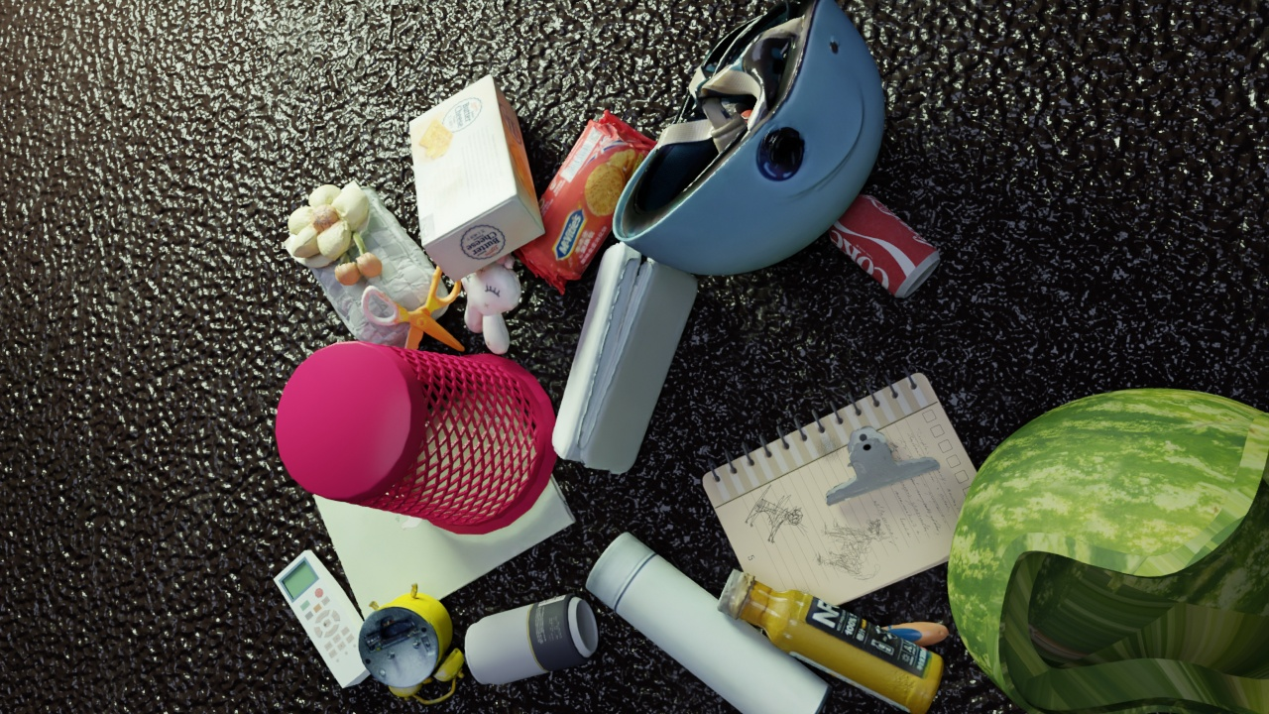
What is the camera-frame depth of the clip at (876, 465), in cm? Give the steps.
Edges: (826, 501), (939, 463)
Real size across the view ≈ 10.3 cm
Size in the image = √((939 − 826)² + (501 − 463)²) = 119 px
Focal length ≈ 910 px
Distance from the camera = focal length × real size ÷ size in the image = 910 × 10.3 ÷ 119 = 78.8 cm
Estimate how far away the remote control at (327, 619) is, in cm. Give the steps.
Edges: (294, 559), (367, 677)
Real size across the view ≈ 14.5 cm
Size in the image = √((367 − 294)² + (677 − 559)²) = 139 px
Distance from the camera = focal length × real size ÷ size in the image = 910 × 14.5 ÷ 139 = 94.9 cm
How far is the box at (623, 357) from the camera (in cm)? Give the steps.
Edges: (654, 262), (580, 463)
Real size across the view ≈ 20.0 cm
Size in the image = √((654 − 580)² + (463 − 262)²) = 214 px
Distance from the camera = focal length × real size ÷ size in the image = 910 × 20.0 ÷ 214 = 85.0 cm
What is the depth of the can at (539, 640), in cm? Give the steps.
Edges: (465, 659), (596, 623)
Real size across the view ≈ 12.9 cm
Size in the image = √((596 − 465)² + (659 − 623)²) = 136 px
Distance from the camera = focal length × real size ÷ size in the image = 910 × 12.9 ÷ 136 = 86.3 cm
